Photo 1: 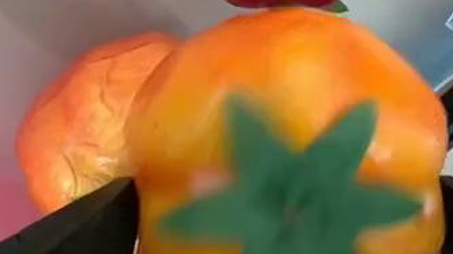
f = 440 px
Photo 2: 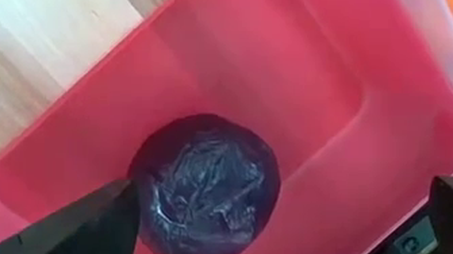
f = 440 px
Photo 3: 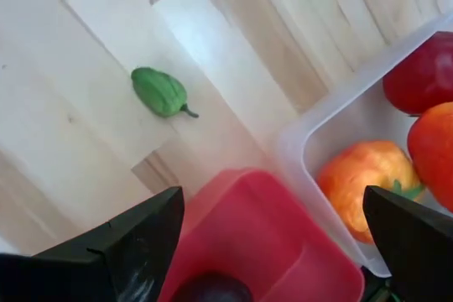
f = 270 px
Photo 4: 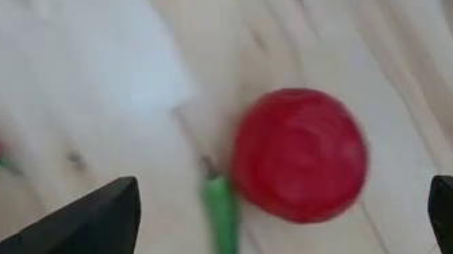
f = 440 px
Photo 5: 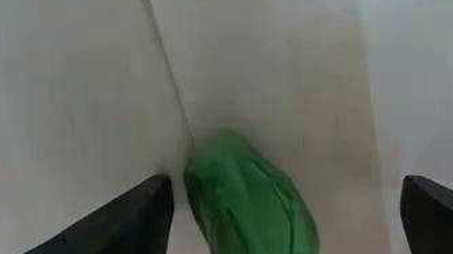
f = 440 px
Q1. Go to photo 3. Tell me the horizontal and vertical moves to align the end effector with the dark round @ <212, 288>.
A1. 35 mm left and 92 mm down

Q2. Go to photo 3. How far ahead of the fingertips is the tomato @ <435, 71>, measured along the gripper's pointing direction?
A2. about 110 mm

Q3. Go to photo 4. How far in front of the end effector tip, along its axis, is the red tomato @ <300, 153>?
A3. about 83 mm

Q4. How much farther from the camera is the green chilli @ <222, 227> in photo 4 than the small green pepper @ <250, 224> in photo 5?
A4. 134 mm

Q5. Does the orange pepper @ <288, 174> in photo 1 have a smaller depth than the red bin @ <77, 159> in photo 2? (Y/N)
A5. Y

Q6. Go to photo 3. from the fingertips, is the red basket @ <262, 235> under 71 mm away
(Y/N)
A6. N

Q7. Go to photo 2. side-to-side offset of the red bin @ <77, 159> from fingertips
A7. 87 mm left

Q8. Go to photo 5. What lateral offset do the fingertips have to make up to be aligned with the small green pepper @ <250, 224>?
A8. 9 mm left

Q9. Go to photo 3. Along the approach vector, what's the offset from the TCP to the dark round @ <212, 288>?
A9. about 41 mm

